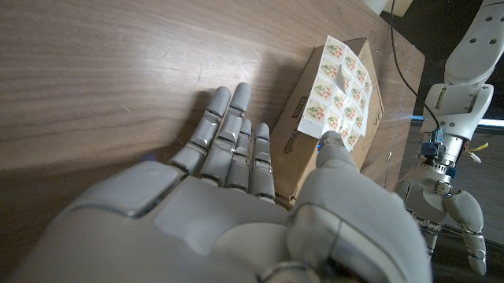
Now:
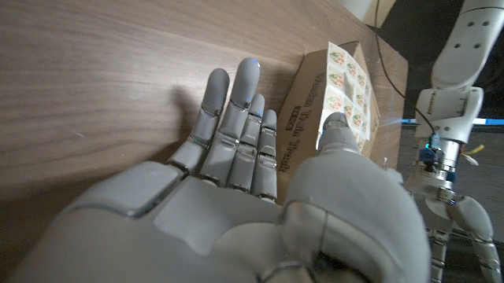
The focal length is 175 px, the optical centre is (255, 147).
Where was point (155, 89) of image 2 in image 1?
[183, 75]
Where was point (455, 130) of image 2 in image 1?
[460, 127]
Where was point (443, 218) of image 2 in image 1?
[438, 209]
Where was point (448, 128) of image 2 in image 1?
[453, 124]
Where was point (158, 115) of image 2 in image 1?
[185, 98]
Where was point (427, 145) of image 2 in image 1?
[430, 140]
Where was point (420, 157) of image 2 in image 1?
[422, 151]
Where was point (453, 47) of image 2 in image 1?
[469, 42]
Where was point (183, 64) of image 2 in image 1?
[206, 54]
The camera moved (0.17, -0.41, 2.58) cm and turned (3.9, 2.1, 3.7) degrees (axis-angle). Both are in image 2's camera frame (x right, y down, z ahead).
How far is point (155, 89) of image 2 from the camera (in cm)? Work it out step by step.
In image 1: (183, 75)
Lens distortion: small
Without the rotation = (183, 75) rotated by (-3.9, -2.1, -3.7) degrees = (173, 92)
Disparity in x = 173 − 155 = 18 px
Pixels from centre = 173 − 255 = -82 px
Depth = (focal length × move right − pixels from centre × move ahead) / disparity = (175 × 0.17 − (-82) × 2.58) / 18 = (29.75 − (-211.56)) / 18 = 241.31 / 18 = 13.4 cm
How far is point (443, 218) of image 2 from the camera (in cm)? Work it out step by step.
In image 1: (438, 209)
Lens distortion: small, but non-square pixels can throw off triangulation
Estimated depth ≈ 32.8 cm
